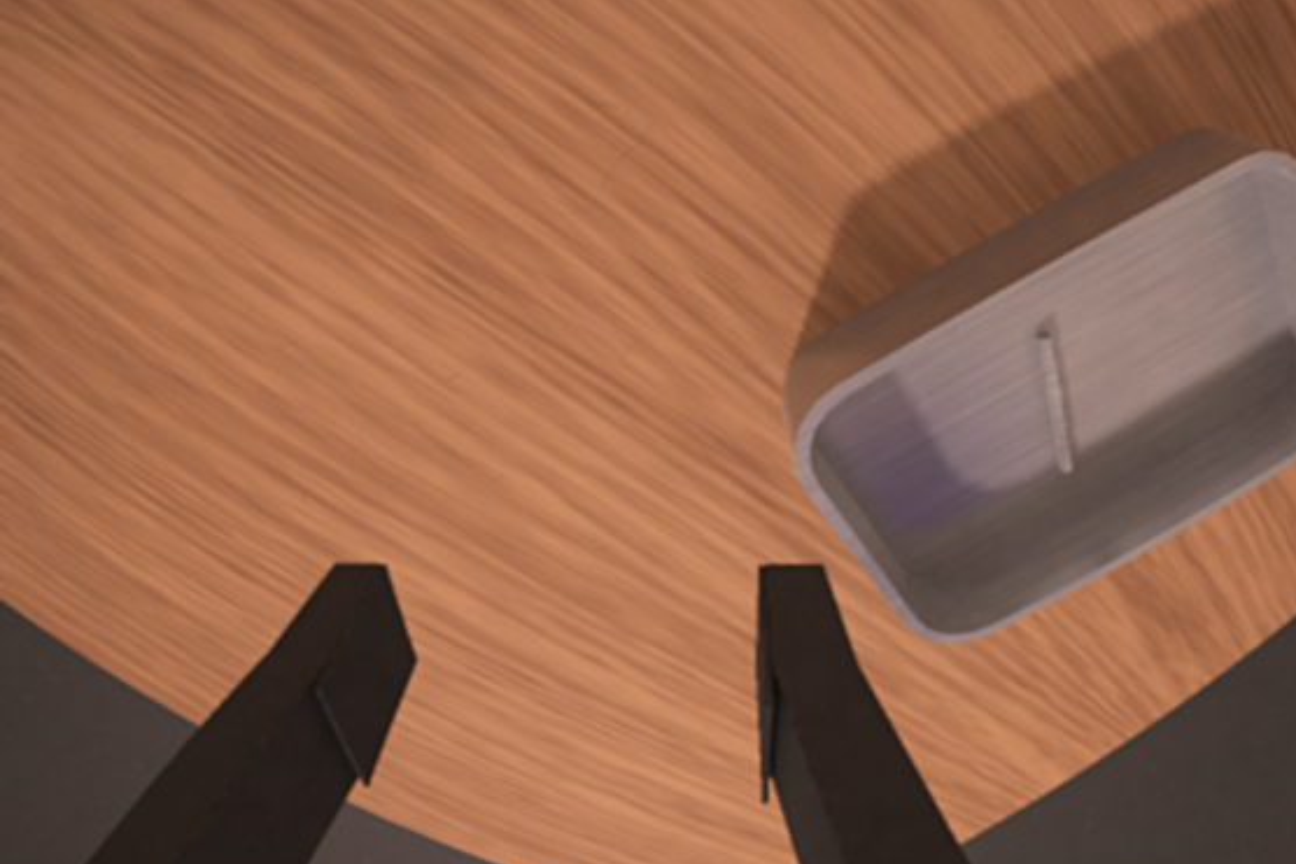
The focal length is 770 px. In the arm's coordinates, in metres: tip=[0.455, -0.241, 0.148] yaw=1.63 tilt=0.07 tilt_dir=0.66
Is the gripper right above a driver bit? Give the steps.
Driver bit: at (1054, 399)
Spot straight below the gripper: (623, 320)
Error right in the picture ≈ 0.118 m
Error up in the picture ≈ -0.020 m
Picture right, in the arm's axes = (cos(yaw), sin(yaw)) = (cos(1.63), sin(1.63)) = (-0.059, 0.998)
Picture up, in the arm's axes = (-sin(yaw), cos(yaw)) = (-0.998, -0.059)
Move = error right × picture right + error up × picture up = 0.118 × (-0.059, 0.998) + (-0.020) × (-0.998, -0.059) = (0.013, 0.119) m
Target = tip + move = (0.455, -0.241) + (0.013, 0.119) = (0.468, -0.122) m
Distance to move = √(0.013² + 0.119²) = 0.120 m
Lined up (within 0.02 m)? 0.120 ≥ 0.02, so no
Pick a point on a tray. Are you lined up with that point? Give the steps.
Tray: at (1143, 369)
Spot straight below the gripper: (623, 320)
Error right in the picture ≈ 0.148 m
Error up in the picture ≈ -0.011 m
Picture right, in the arm's axes = (cos(yaw), sin(yaw)) = (cos(1.63), sin(1.63)) = (-0.059, 0.998)
Picture up, in the arm's axes = (-sin(yaw), cos(yaw)) = (-0.998, -0.059)
Move = error right × picture right + error up × picture up = 0.148 × (-0.059, 0.998) + (-0.011) × (-0.998, -0.059) = (0.002, 0.148) m
Target = tip + move = (0.455, -0.241) + (0.002, 0.148) = (0.457, -0.093) m
Distance to move = √(0.002² + 0.148²) = 0.148 m
Lined up (within 0.02 m)? 0.148 ≥ 0.02, so no
